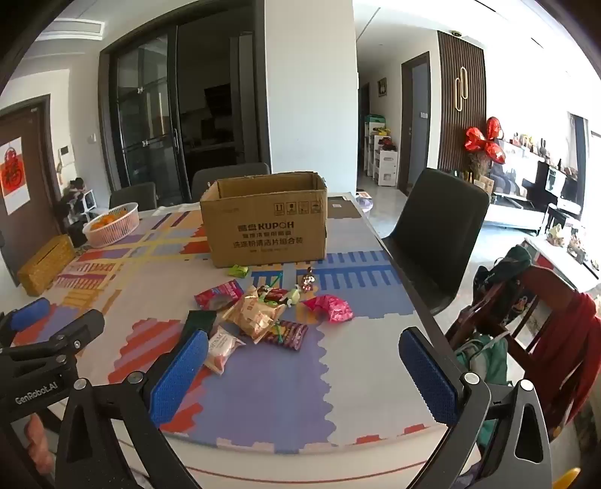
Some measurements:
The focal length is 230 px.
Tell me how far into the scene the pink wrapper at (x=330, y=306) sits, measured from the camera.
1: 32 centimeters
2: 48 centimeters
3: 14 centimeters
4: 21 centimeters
1

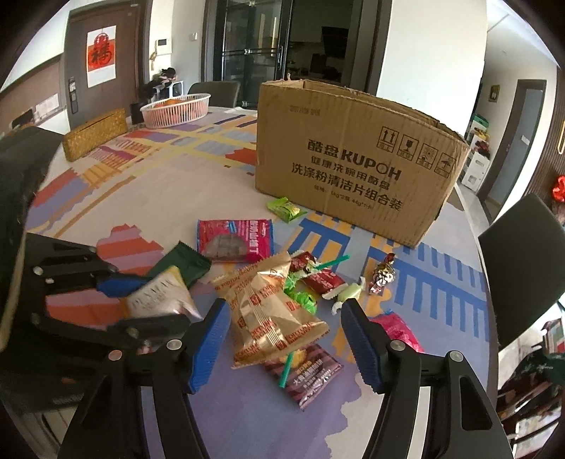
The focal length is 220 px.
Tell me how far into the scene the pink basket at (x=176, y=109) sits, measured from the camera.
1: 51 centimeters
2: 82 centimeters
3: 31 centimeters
1

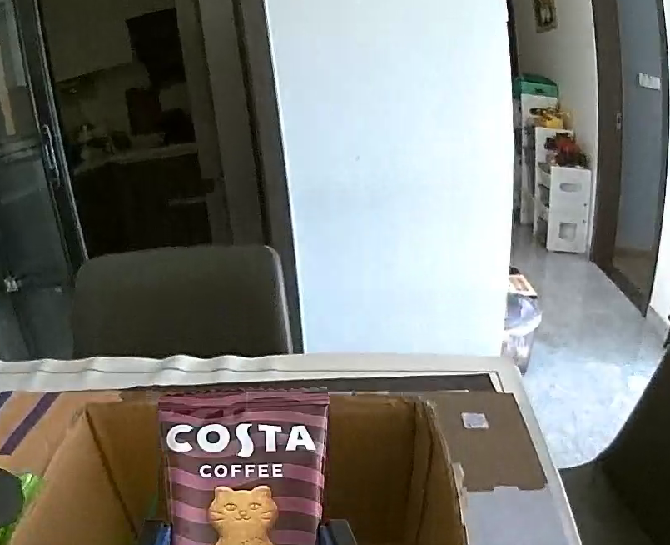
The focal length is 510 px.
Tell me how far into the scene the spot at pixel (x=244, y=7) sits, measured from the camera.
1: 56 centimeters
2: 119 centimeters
2

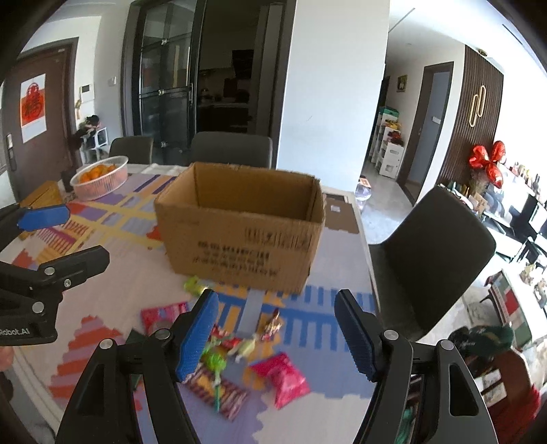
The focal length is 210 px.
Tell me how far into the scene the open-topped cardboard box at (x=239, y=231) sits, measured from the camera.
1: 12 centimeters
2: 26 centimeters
2

